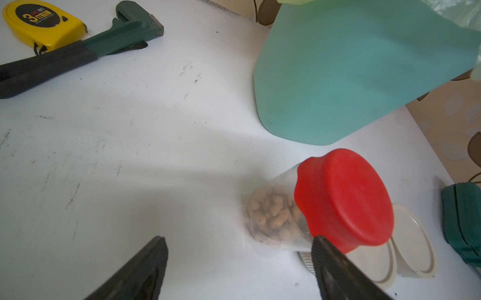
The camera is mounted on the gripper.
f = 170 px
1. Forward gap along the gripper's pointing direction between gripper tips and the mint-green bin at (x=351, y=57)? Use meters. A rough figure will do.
Roughly 0.12 m.
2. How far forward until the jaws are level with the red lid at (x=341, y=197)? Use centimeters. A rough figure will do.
2 cm more.
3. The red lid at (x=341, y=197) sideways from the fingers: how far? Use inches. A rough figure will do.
3 in right.
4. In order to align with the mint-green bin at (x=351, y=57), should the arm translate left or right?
The answer is right.
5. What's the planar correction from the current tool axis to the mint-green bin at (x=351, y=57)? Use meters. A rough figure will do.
It's 0.11 m right and 0.09 m up.
